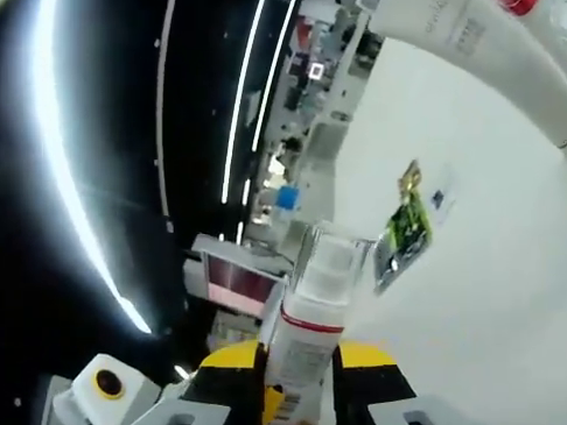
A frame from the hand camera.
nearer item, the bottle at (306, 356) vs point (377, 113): the bottle at (306, 356)
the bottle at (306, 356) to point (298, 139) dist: 5.162 metres
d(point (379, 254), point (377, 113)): 0.491 metres
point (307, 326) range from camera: 0.091 metres
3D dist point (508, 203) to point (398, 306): 0.220 metres
